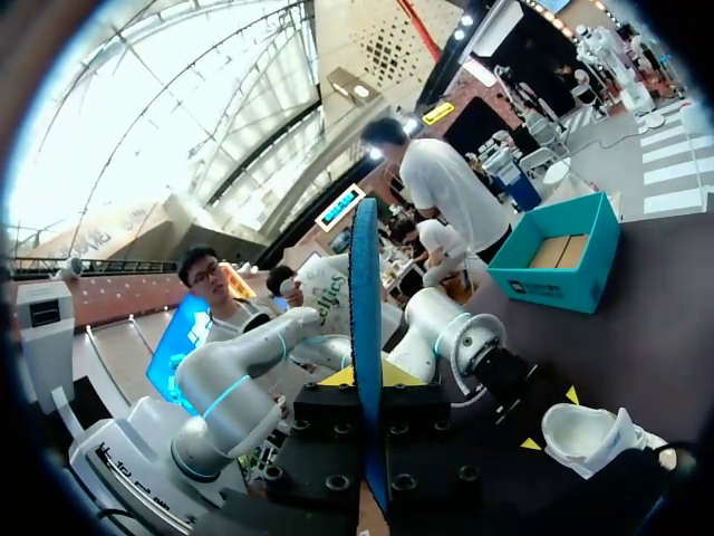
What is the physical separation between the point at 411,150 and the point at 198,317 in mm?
1549

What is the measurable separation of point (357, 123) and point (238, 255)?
521.1 cm

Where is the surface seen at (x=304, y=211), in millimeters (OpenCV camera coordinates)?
(-2323, -2113, 7437)

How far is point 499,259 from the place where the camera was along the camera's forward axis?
703 millimetres

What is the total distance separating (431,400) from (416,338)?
1.190ft

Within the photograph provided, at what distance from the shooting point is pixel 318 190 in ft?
24.80

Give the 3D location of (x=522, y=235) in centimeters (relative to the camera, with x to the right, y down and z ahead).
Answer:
(53.3, -14.2, 71.0)

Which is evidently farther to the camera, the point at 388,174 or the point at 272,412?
the point at 388,174

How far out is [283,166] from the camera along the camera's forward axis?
6177mm

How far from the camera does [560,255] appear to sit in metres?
0.59

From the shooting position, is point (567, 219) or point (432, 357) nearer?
point (432, 357)

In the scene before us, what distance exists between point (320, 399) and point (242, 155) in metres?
6.58

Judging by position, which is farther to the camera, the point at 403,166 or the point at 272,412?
the point at 403,166

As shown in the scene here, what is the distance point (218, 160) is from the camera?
13.923 feet

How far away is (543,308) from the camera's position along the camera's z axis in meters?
0.53

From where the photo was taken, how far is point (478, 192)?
109.3cm

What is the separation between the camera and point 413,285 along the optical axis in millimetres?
2898
